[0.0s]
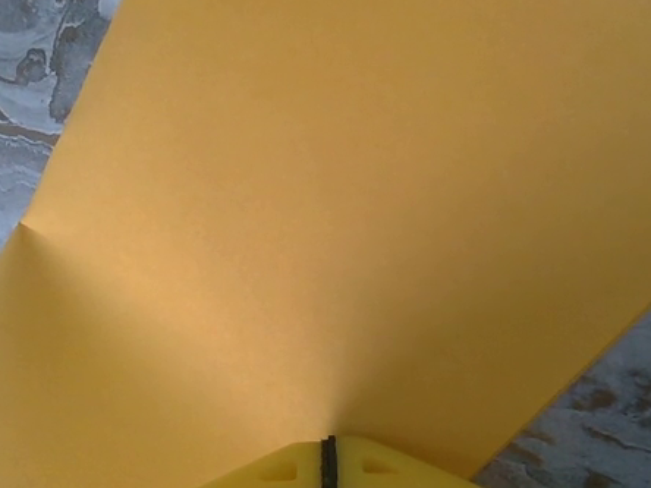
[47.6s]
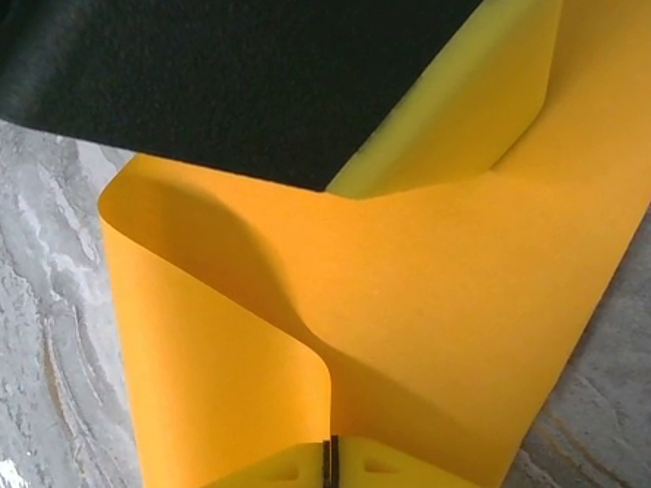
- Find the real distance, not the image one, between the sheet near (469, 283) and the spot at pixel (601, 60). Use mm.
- Roughly 40 mm
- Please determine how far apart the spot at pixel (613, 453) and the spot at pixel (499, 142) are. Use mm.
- Roughly 49 mm
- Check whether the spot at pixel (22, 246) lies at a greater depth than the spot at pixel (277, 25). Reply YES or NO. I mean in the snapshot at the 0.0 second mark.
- YES
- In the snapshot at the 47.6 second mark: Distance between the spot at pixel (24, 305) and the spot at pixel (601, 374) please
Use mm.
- Roughly 127 mm
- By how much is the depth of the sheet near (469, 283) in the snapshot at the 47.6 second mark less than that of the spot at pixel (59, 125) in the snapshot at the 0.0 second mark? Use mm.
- 22 mm
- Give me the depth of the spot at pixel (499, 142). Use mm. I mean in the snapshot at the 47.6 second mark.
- Roughly 87 mm
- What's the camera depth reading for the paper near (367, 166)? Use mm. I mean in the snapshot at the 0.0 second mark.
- Roughly 84 mm
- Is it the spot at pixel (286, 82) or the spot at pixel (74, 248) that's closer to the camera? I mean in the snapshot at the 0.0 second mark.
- The spot at pixel (286, 82)
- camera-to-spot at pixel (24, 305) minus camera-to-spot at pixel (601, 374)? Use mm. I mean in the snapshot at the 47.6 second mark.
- Roughly 55 mm
